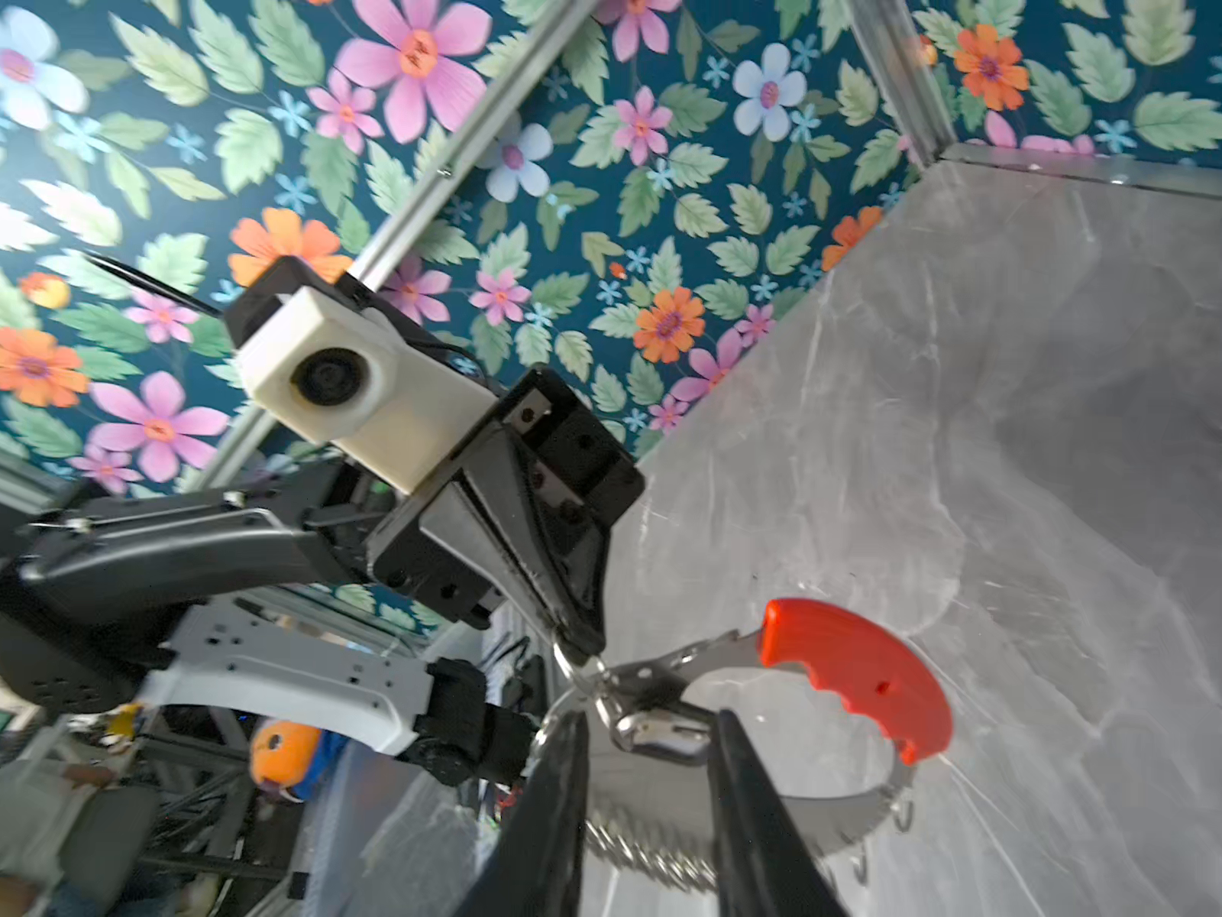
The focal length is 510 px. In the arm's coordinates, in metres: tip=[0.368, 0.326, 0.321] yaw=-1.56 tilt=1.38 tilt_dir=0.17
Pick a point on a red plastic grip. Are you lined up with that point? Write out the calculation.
Red plastic grip: at (861, 663)
Where the gripper would land if lowered straight down: below the image
Offset right in the image ≈ 0.022 m
Offset up in the image ≈ 0.036 m
Image right, in the arm's axes = (cos(yaw), sin(yaw)) = (cos(-1.56), sin(-1.56)) = (0.011, -1.000)
Image up, in the arm's axes = (-sin(yaw), cos(yaw)) = (1.000, 0.011)
Move = offset right · image right + offset up · image up = 0.022 · (0.011, -1.000) + 0.036 · (1.000, 0.011) = (0.036, -0.022) m
New position = tip + move = (0.368, 0.326) + (0.036, -0.022) = (0.404, 0.304) m
Length of the move = √(0.036² + (-0.022)²) = 0.042 m
Lined up (within 0.02 m)? 0.042 ≥ 0.02, so no
